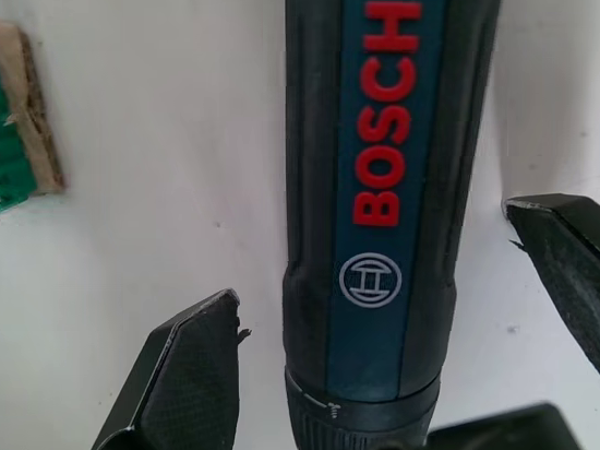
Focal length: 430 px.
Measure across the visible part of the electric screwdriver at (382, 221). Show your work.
True size ≈ 3.2 cm
Opposite edges: (286, 221), (462, 222)
Size in the image = √((462 − 286)² + (222 − 221)²) = 176 px
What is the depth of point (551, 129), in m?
0.10
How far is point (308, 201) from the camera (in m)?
0.08
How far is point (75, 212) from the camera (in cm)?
11.8
